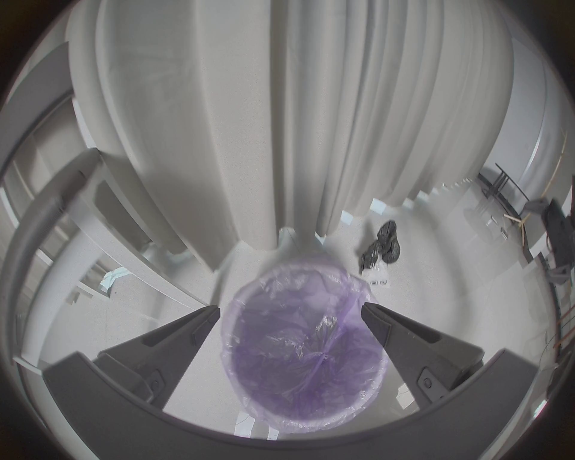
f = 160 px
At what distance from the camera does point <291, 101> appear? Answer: Roughly 26.5cm
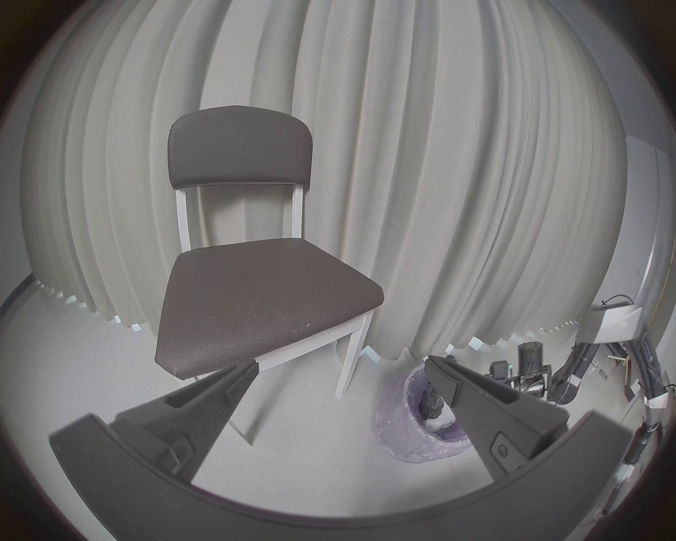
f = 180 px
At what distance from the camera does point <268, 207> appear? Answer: Roughly 54.6cm
